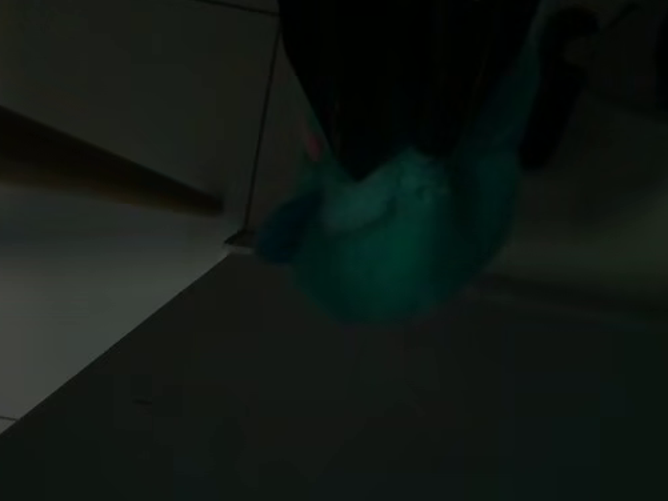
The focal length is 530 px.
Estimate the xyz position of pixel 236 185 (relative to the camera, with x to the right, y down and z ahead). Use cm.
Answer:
(-11.3, -7.6, 61.7)

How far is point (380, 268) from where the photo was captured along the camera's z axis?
0.12 m

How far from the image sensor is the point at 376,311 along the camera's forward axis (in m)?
0.13

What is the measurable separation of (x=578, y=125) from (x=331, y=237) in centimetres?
55.9

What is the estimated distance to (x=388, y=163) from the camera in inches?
3.97

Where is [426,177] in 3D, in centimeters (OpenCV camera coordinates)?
(1.7, -1.4, 9.9)

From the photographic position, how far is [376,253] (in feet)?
0.39

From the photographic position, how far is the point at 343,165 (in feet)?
0.32

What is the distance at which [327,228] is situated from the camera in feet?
0.40

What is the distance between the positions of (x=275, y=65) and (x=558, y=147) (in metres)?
0.34

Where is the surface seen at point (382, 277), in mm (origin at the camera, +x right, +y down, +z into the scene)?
(11, 6, 123)

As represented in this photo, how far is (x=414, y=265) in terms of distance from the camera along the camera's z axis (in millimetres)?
118

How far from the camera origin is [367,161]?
0.316ft

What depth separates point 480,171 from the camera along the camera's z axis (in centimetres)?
11.0
